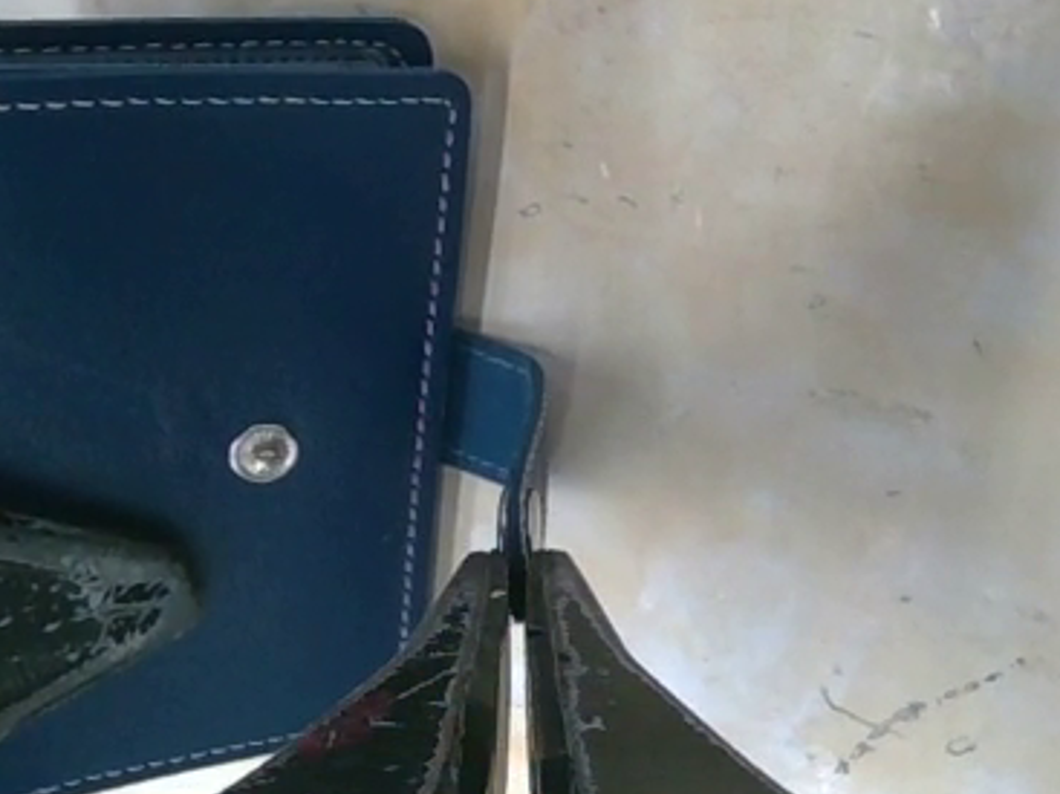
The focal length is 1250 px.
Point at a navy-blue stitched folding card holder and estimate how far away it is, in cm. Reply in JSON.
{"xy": [148, 203], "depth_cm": 14.4}
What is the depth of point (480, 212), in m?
0.174
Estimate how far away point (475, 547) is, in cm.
19.3
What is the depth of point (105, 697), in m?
0.170
